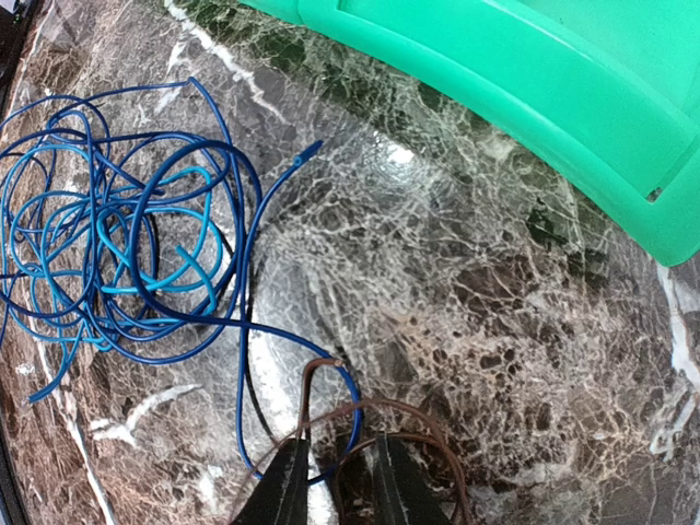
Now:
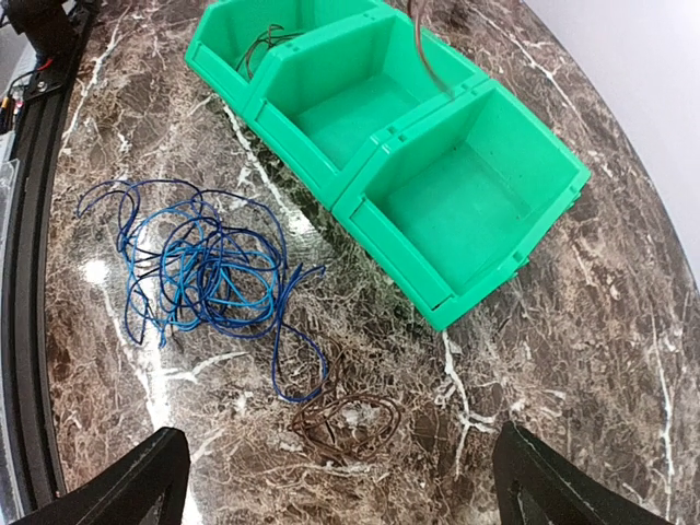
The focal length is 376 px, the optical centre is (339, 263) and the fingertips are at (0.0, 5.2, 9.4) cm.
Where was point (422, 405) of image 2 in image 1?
[622, 463]
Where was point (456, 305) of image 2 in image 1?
out of view
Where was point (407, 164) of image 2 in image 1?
out of view
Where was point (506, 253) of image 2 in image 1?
out of view
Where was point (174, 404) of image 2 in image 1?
[116, 480]
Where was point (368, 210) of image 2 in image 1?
out of view
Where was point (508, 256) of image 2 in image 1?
out of view
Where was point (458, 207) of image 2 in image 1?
out of view
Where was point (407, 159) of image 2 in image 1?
out of view
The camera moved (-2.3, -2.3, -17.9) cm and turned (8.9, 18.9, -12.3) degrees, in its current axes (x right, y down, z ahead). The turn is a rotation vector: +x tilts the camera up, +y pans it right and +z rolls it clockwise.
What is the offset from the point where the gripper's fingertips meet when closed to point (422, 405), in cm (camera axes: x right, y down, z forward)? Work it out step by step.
Same point in image 1: (622, 463)
Lens distortion: too large to triangulate
Estimated depth ≈ 26.3 cm
Right of the camera ≈ 6.2 cm
Down from the camera ≈ 10.6 cm
From the fingertips = (right, down, depth) - fingertips = (6.2, 10.6, 26.3) - (0.0, 5.2, 9.4) = (6.2, 5.4, 16.9) cm
Between the fingers? no
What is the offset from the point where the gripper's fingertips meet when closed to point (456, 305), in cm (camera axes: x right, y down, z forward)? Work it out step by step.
Same point in image 1: out of view, so can't triangulate
Estimated depth ≈ 24.2 cm
Right of the camera ≈ 7.8 cm
Down from the camera ≈ 2.8 cm
From the fingertips = (right, down, depth) - fingertips = (7.8, 2.8, 24.2) - (0.0, 5.2, 9.4) = (7.8, -2.4, 14.8) cm
Between the fingers? no
